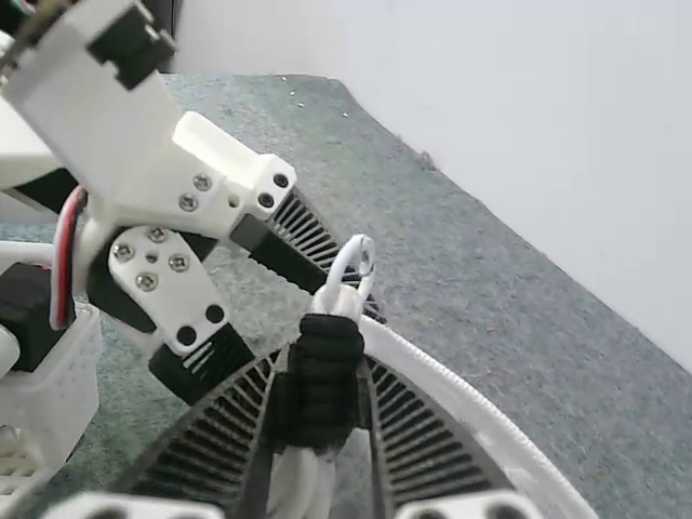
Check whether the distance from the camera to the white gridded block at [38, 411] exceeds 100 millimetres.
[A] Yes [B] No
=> A
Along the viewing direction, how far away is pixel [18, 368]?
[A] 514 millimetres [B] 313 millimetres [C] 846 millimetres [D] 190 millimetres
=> D
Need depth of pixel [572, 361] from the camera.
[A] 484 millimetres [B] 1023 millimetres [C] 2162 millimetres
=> A
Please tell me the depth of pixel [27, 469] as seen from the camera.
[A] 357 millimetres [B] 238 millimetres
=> B
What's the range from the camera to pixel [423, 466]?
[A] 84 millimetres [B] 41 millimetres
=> A
